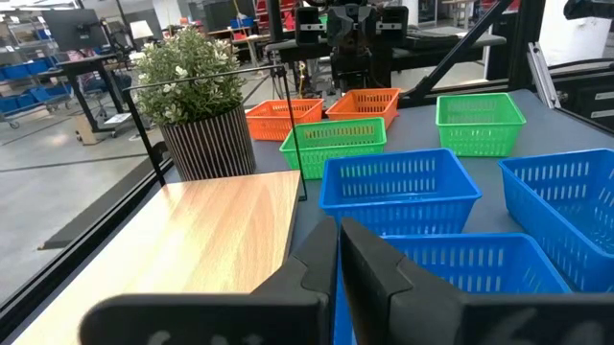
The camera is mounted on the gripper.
Distance from the claw tips to the blue basket at (557,185) is estimated at 41 cm.
